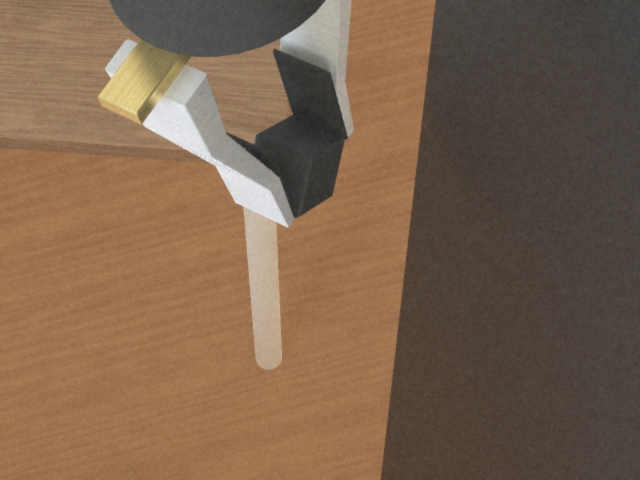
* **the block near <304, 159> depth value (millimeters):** 550
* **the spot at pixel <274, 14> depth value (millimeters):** 436
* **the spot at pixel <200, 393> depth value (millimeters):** 1667
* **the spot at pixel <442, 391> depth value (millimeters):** 632
